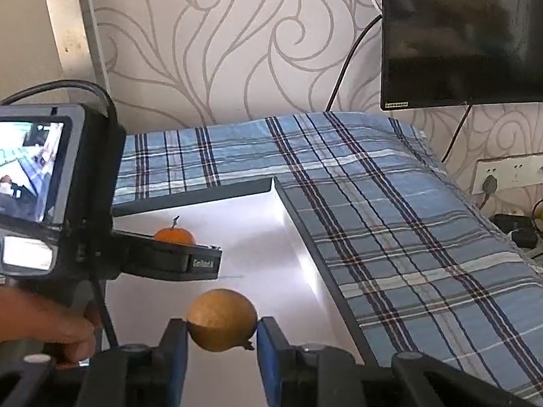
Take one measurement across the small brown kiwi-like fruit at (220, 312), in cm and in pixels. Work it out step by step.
Real size ≈ 2.0 cm
Edge pixels: (217, 289), (227, 348)
Size in the image = √((227 - 217)² + (348 - 289)²) = 60 px
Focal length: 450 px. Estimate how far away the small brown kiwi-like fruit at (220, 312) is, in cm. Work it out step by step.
Distance from the camera = focal length × real size / size in the image = 450 × 2.0 / 60 = 15.0 cm
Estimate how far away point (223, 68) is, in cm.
72.6
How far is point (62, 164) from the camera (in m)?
0.163
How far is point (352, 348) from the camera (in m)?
0.279
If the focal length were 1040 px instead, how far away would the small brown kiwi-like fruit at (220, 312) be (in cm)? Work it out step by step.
Distance from the camera = focal length × real size / size in the image = 1040 × 2.0 / 60 = 34.7 cm
